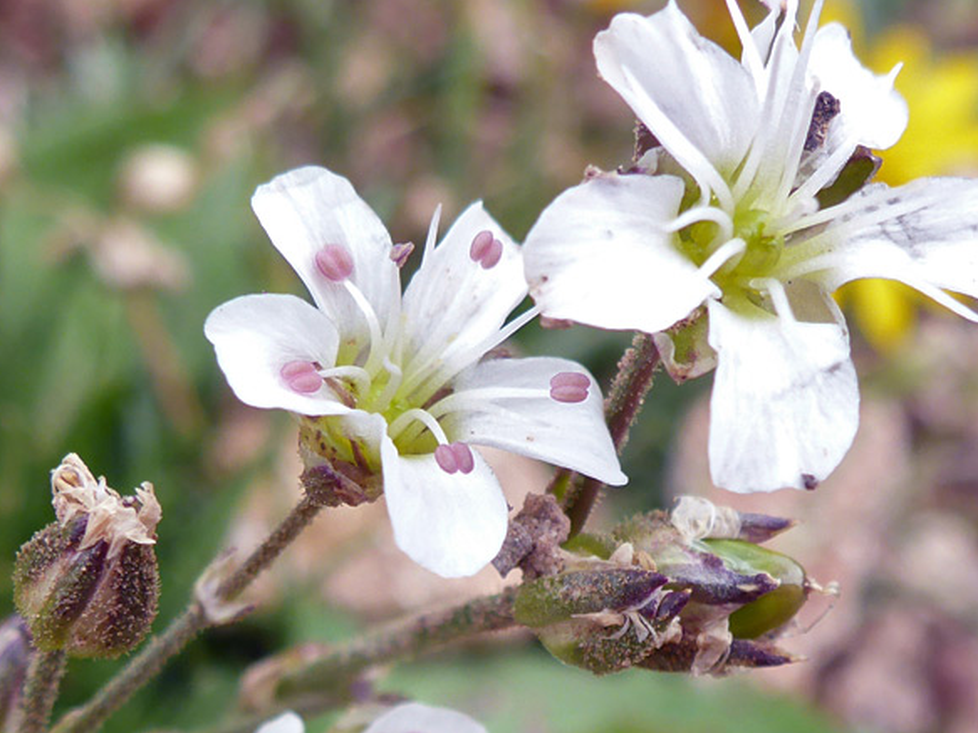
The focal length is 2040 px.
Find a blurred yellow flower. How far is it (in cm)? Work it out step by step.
Location: (928, 151)
Opposite edges: (881, 349), (951, 54)
Size in the image = sqrt((951 - 881)**2 + (349 - 54)**2) = 303 px
Real size ~ 1.7 cm
Depth = focal length * real size / size in the image = 2040 * 1.7 / 303 = 11.4 cm
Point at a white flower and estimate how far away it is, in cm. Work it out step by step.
Location: (765, 225)
Opposite edges: (670, 4), (851, 441)
Size in the image = sqrt((851 - 670)**2 + (441 - 4)**2) = 473 px
Real size ~ 1.2 cm
Depth = focal length * real size / size in the image = 2040 * 1.2 / 473 = 5.2 cm
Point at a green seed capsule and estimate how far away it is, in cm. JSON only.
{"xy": [767, 603], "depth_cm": 5.2}
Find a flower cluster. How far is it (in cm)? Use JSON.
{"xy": [453, 396], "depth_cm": 5.3}
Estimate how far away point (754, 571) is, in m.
0.051
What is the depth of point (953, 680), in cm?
12.5
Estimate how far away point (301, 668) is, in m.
0.057
